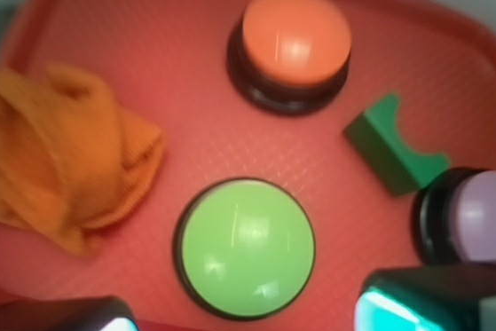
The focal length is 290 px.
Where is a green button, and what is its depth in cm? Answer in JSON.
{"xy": [245, 246], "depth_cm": 15.0}
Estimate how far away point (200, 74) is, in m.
0.197
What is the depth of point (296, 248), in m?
0.155
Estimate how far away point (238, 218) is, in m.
0.152
